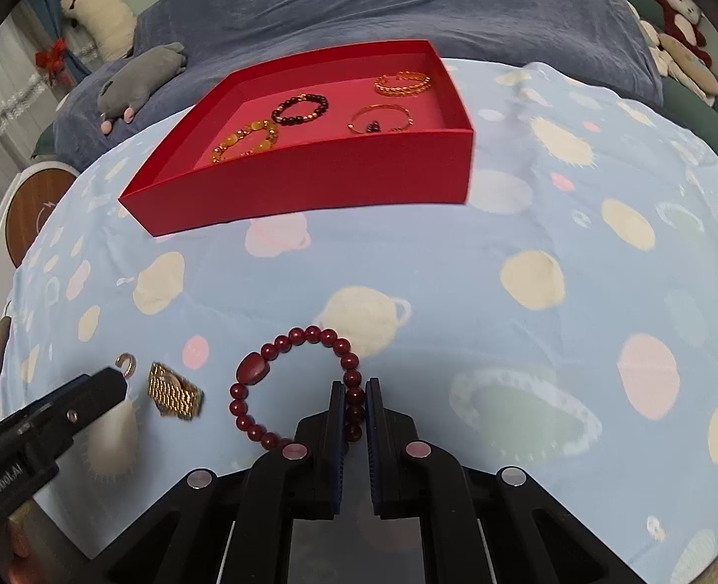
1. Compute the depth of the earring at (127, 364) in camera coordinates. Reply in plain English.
From the viewpoint of this photo, the earring at (127, 364) is 15 cm away.
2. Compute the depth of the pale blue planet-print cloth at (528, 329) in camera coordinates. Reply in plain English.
From the viewpoint of this photo, the pale blue planet-print cloth at (528, 329) is 13 cm away.
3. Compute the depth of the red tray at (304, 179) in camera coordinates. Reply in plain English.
From the viewpoint of this photo, the red tray at (304, 179) is 16 cm away.
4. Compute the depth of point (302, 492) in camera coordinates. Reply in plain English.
From the viewpoint of this photo, point (302, 492) is 6 cm away.
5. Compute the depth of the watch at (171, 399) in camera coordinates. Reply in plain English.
From the viewpoint of this photo, the watch at (171, 399) is 13 cm away.
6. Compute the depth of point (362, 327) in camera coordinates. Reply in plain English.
From the viewpoint of this photo, point (362, 327) is 14 cm away.
